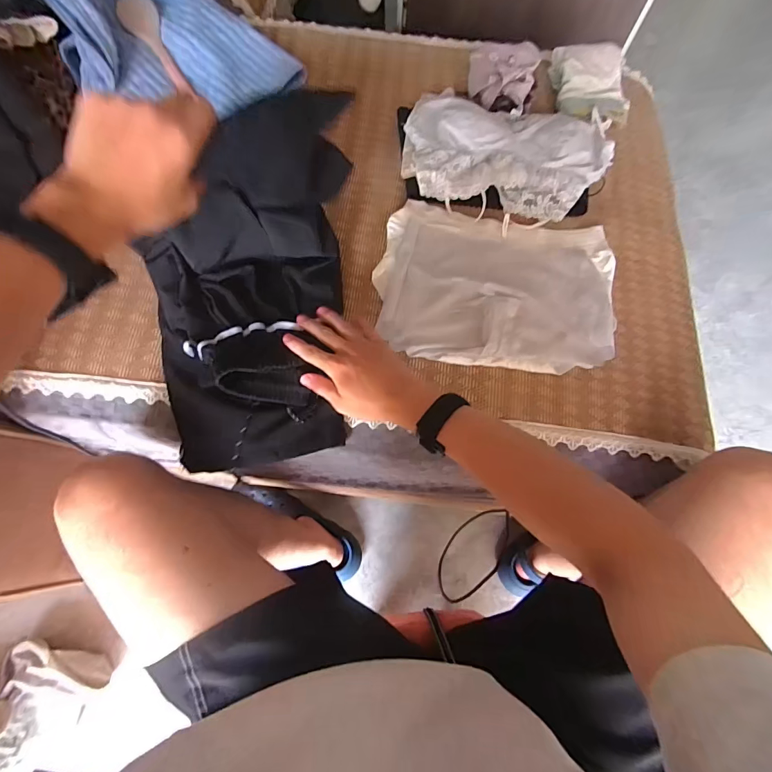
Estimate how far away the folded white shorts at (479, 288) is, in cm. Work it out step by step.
Edges: (372, 274), (613, 308)
Physical span ≈ 35.0 cm
Apparent span = √((613 − 372)² + (308 − 274)²) = 243 px
Focal length ≈ 410 px
Depth = focal length × physical span / apparent span = 410 × 35.0 / 243 = 59.1 cm
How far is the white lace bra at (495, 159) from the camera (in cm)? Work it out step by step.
Edges: (401, 130), (608, 170)
Physical span ≈ 32.3 cm
Apparent span = √((608 − 401)² + (170 − 130)²) = 211 px
Depth = focal length × physical span / apparent span = 410 × 32.3 / 211 = 62.8 cm
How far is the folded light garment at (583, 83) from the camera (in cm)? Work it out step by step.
Edges: (548, 75), (622, 75)
Physical span ≈ 12.8 cm
Apparent span = 622 − 548 = 74 px
Depth = focal length × physical span / apparent span = 410 × 12.8 / 74 = 70.9 cm
